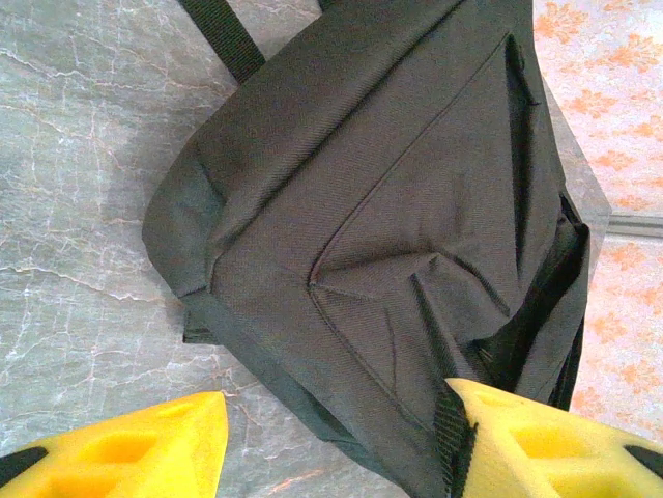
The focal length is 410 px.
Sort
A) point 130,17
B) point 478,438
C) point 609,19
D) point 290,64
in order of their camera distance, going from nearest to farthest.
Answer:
point 478,438
point 290,64
point 130,17
point 609,19

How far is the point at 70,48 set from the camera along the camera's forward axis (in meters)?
0.199

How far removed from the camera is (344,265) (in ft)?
0.596

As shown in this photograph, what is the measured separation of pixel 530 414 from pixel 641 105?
1.981 feet

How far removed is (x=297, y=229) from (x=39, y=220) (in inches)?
5.33

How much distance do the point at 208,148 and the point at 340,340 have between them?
101 millimetres

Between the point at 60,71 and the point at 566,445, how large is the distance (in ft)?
0.806

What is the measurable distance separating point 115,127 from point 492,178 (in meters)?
0.211

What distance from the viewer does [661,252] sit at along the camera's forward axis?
0.725m

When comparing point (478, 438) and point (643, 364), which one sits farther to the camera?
point (643, 364)

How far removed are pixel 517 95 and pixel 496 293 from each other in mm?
129

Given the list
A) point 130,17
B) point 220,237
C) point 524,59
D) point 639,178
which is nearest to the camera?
point 220,237

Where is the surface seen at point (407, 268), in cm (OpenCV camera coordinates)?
(3.9, 0.9, 19.5)

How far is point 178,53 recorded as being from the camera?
0.760ft

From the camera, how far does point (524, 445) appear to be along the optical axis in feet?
0.221

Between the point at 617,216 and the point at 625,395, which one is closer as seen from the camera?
the point at 625,395

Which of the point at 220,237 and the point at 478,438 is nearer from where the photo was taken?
the point at 478,438

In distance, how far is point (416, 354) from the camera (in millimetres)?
212

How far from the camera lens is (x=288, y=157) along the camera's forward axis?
163mm

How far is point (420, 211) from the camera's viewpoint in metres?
0.206

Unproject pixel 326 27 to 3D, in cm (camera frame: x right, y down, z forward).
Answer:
(0.0, -10.4, 18.9)

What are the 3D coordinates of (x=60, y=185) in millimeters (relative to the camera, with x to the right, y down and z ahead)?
(-134, -33, 204)

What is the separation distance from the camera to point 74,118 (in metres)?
0.204
